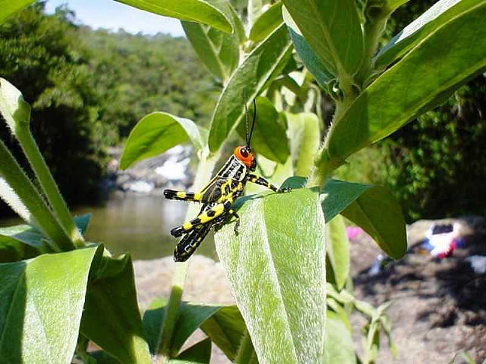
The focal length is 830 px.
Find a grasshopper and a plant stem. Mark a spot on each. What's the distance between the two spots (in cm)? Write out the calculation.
Grasshopper: pixel (218, 195), depth ≈ 28.9 cm
Plant stem: pixel (47, 183), depth ≈ 28.3 cm
Difference in the image plane ≈ 5.9 cm
Depth difference = 28.9 − 28.3 = 0.6 cm
Total distance = √(difference in the image plane² + depth difference²) = √(5.9² + 0.6²) = 5.9 cm
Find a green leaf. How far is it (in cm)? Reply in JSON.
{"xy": [249, 82], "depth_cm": 31.9}
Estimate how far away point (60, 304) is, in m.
0.248
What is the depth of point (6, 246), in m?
0.306
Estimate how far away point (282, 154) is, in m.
0.391
